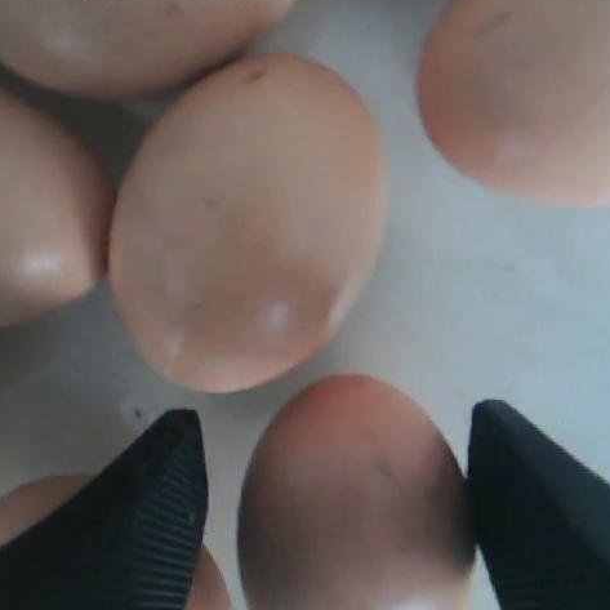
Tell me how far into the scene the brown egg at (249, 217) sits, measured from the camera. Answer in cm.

9.0 centimeters.

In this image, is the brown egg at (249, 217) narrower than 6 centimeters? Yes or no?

Yes.

